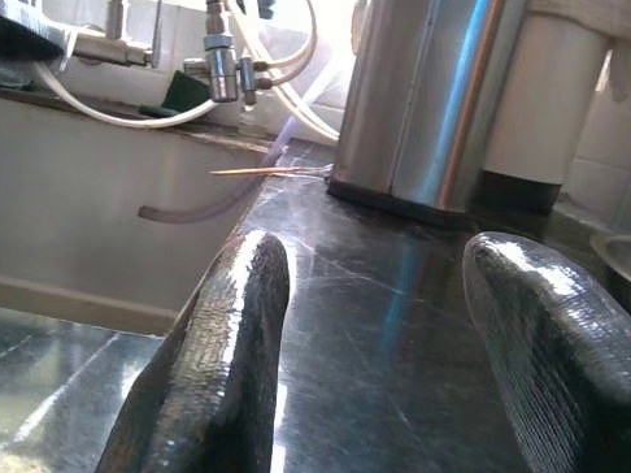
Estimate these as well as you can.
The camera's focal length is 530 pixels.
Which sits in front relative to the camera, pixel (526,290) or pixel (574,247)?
pixel (526,290)

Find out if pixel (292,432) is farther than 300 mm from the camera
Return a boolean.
False

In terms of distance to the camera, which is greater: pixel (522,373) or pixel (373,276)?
pixel (373,276)

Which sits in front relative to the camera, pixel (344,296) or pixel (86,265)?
pixel (344,296)

